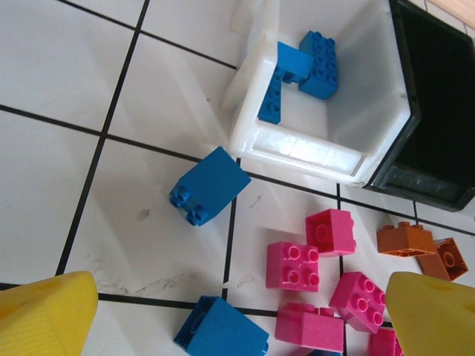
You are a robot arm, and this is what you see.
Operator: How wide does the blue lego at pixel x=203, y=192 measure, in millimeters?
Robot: 31 millimetres
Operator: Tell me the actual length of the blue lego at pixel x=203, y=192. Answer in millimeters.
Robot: 47 millimetres
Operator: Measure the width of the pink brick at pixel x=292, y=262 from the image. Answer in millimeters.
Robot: 35 millimetres
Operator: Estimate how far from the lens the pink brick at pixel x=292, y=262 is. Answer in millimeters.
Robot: 201 millimetres
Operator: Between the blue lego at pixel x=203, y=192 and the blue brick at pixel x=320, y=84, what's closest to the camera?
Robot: the blue lego
